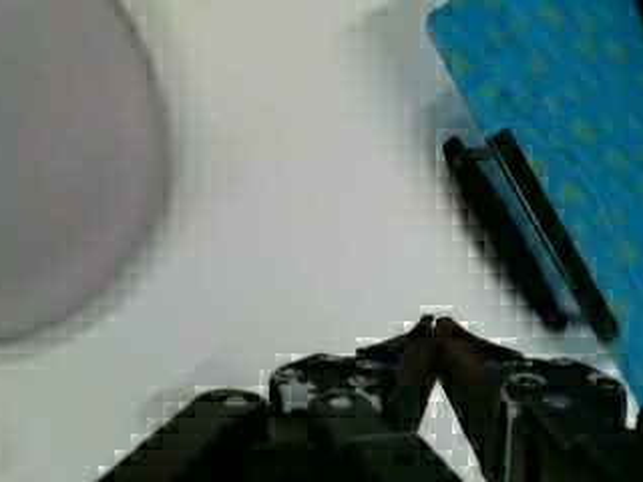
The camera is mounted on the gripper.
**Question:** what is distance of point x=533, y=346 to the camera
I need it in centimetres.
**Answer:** 34.7 centimetres.

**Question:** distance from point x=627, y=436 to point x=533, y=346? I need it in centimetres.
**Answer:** 26.8 centimetres.

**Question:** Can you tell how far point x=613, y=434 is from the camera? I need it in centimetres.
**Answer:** 9.3 centimetres.

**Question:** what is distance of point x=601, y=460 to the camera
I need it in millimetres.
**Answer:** 90 millimetres.

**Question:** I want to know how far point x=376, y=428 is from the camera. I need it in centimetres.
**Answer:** 9.4 centimetres.

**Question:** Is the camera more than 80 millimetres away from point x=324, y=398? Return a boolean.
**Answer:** True

